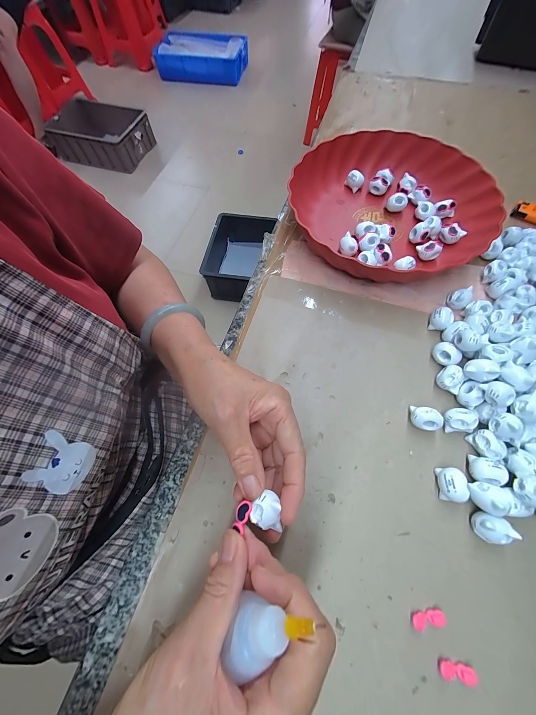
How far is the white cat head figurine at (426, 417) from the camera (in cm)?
24.0
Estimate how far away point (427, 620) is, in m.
0.184
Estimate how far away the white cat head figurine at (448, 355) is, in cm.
26.6
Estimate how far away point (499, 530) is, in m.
0.194
